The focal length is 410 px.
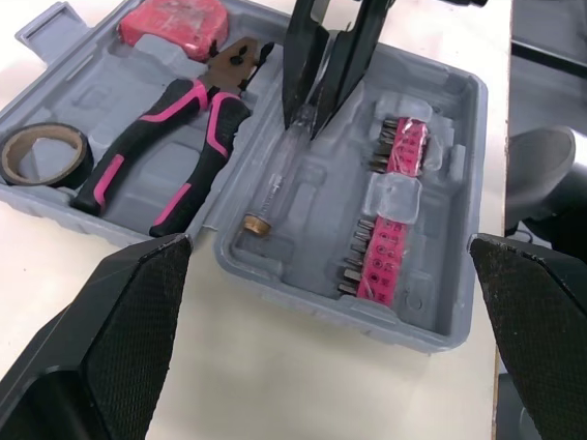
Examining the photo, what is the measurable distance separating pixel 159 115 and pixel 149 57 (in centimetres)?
5.6

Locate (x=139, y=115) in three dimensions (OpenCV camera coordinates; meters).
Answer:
(-0.085, -0.058, 0.224)

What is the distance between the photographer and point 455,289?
19.0cm

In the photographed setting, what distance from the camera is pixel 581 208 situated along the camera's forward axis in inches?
13.88

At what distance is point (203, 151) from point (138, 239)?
6.0cm

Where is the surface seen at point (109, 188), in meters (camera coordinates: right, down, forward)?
(-0.087, -0.015, 0.193)

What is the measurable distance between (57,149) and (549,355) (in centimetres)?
22.3

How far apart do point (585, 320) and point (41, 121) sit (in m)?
0.24

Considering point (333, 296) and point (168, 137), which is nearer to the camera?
point (333, 296)

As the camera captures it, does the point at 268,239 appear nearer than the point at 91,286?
No

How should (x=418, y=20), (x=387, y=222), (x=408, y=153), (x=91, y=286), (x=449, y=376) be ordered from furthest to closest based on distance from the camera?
1. (x=418, y=20)
2. (x=408, y=153)
3. (x=387, y=222)
4. (x=449, y=376)
5. (x=91, y=286)

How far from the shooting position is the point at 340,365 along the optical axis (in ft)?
0.57

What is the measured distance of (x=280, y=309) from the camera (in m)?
0.18

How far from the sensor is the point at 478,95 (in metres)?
0.27

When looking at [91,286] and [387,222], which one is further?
[387,222]

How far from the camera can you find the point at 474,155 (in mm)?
238

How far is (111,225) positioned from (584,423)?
17.5 cm

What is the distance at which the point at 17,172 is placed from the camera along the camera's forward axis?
0.20 m

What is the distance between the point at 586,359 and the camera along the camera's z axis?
63 mm

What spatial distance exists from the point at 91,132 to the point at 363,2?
0.508ft

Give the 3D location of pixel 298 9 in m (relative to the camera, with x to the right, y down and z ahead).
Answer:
(0.003, -0.100, 0.192)

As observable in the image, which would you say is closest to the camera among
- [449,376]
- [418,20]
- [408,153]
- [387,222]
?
[449,376]

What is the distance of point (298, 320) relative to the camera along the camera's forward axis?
18.2 centimetres
